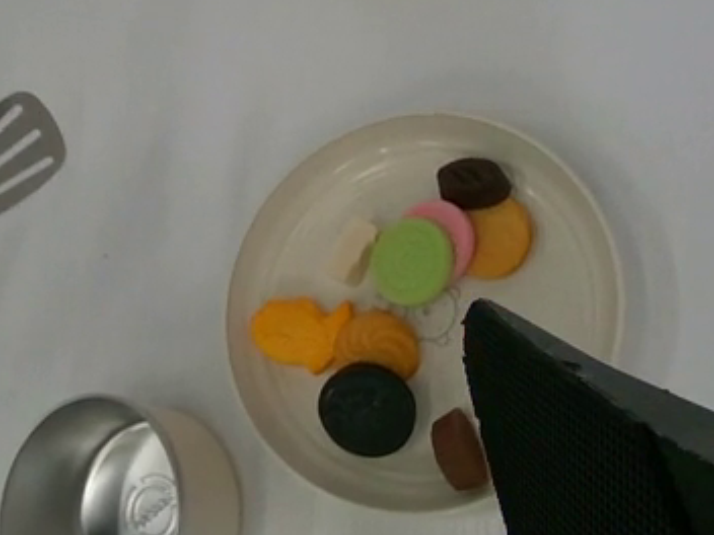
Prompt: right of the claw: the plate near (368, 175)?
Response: Yes

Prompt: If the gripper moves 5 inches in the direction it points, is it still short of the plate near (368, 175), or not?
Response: Yes

